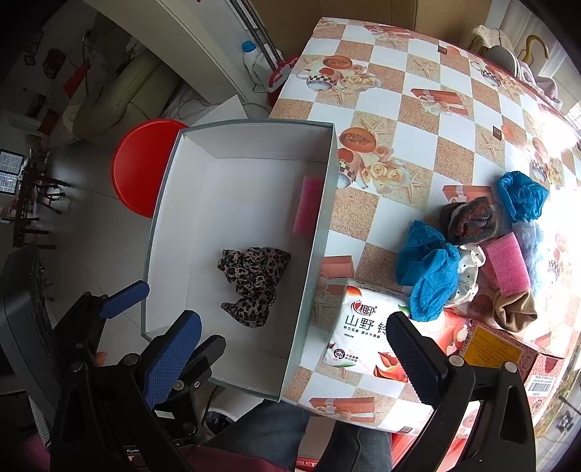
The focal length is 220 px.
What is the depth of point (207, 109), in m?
1.05
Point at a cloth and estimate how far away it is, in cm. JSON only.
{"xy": [464, 222], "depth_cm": 18.4}
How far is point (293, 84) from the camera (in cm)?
31.2
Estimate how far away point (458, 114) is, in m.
0.24
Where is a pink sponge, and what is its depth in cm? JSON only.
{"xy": [311, 192], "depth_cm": 24.6}
